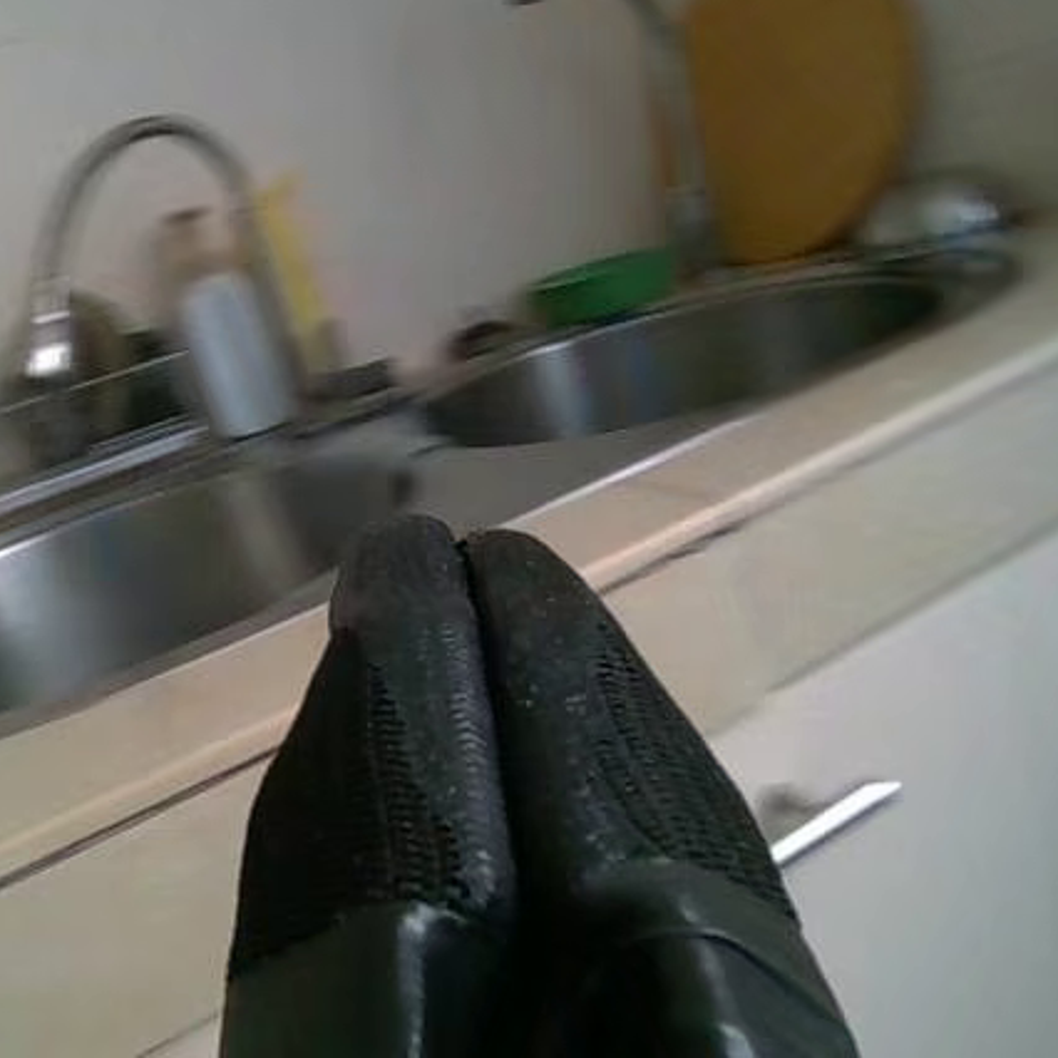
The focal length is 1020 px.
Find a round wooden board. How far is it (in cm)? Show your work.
Pixel: (798, 26)
Edges: (698, 109), (918, 70)
Size in pixels = √((918 − 698)² + (109 − 70)²) = 223 px
Actual size ≈ 18.8 cm
Distance = focal length × actual size ÷ size in pixels = 1020 × 18.8 ÷ 223 = 86.0 cm
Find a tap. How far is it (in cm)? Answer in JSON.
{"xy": [689, 207], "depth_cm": 94.2}
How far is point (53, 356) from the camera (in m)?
0.565
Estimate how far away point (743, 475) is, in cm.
40.3
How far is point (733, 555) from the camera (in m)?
0.379
